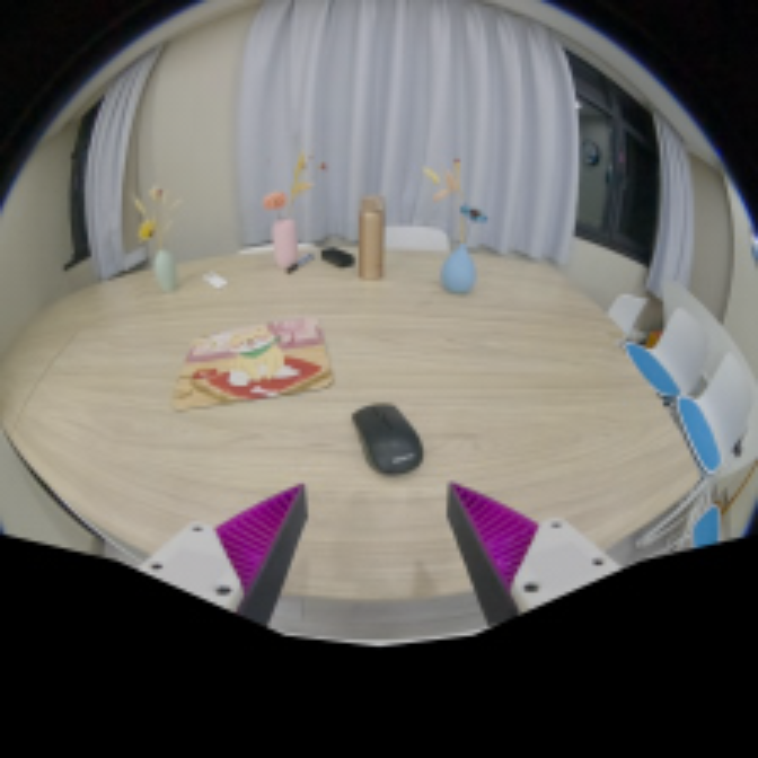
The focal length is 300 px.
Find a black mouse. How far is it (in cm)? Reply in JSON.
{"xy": [390, 444], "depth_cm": 30.9}
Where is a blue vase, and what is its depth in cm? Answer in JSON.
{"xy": [458, 272], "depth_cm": 64.1}
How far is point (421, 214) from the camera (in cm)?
124.1
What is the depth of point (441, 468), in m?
0.324
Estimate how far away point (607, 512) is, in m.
0.259
